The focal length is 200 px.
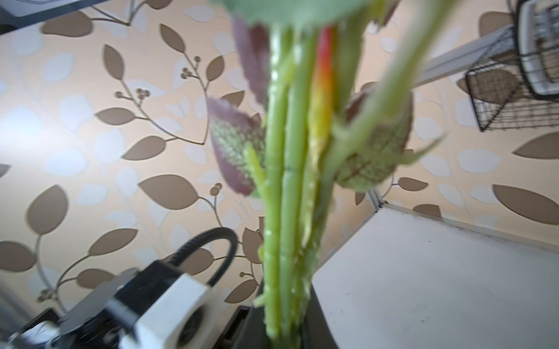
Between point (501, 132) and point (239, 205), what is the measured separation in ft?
2.247

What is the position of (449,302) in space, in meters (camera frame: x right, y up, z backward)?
(0.351, -0.261, -0.414)

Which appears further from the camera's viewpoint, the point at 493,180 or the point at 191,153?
the point at 191,153

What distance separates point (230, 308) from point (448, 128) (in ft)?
2.740

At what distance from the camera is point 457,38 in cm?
38.6

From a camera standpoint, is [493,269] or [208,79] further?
[208,79]

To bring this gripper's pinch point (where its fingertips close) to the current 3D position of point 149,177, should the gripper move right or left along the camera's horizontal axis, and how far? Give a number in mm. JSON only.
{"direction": "left", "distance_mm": 394}

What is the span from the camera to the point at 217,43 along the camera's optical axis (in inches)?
23.92

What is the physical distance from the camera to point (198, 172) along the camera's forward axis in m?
0.620

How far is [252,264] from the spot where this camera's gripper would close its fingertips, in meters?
0.675

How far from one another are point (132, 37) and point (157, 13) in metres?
0.094

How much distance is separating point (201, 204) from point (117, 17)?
1.684ft

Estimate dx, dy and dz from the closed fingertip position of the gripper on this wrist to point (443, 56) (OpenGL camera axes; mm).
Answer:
(329, 272, -309)

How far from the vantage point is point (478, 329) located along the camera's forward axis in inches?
14.08

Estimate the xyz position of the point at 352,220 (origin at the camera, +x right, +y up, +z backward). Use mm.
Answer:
(289, -197, -832)

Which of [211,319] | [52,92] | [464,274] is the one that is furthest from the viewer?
[52,92]

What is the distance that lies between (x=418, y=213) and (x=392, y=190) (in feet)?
0.406

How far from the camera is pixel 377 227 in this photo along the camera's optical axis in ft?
2.384

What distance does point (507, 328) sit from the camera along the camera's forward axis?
13.36 inches

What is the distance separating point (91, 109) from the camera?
1.651 ft

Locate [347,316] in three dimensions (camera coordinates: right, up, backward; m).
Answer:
(0.165, -0.353, -0.509)

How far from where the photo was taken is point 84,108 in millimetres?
498

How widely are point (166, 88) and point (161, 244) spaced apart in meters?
0.433

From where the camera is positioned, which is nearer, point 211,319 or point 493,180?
point 211,319

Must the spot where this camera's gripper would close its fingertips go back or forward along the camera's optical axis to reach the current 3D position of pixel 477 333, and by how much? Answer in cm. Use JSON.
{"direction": "forward", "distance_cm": 25.9}

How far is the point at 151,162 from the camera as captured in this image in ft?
1.871

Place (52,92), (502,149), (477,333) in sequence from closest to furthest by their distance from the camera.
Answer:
(477,333), (502,149), (52,92)
